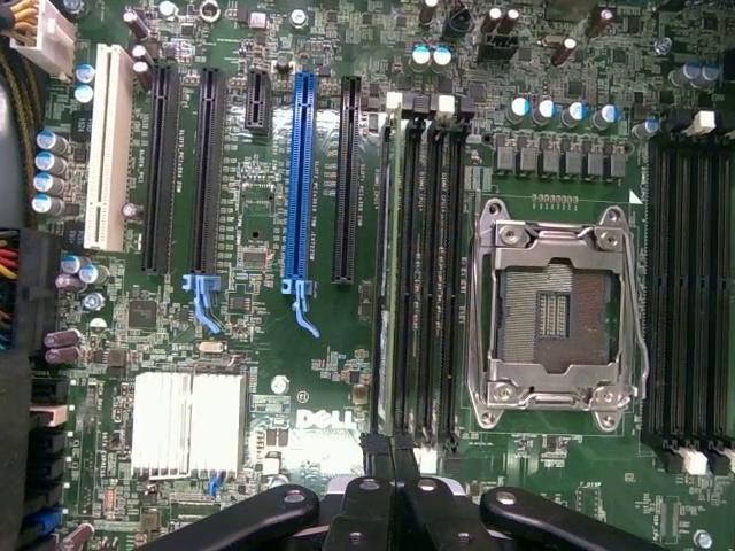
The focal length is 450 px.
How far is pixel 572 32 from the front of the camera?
0.211 metres

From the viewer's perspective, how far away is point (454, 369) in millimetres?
201

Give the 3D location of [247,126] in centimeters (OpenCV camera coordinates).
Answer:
(-5.1, -6.6, 19.4)

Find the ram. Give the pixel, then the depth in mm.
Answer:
(391, 264), 194 mm

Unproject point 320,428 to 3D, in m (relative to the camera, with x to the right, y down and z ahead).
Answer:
(-0.020, 0.066, 0.200)

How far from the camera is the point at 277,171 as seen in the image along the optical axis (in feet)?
0.667

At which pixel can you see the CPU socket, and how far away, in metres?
[559, 311], 0.204 metres

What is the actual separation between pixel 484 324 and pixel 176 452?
14.4 centimetres

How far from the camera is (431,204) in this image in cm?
20.4

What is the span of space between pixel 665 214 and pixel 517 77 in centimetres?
9.4

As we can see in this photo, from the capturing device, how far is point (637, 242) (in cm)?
21.0

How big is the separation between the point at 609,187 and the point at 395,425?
5.80 inches

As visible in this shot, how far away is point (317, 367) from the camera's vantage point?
20.1 centimetres

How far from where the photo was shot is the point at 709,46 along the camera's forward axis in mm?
215

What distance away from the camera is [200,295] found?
0.187 meters

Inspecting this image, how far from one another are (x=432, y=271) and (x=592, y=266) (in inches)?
2.78

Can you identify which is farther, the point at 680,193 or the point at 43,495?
the point at 680,193
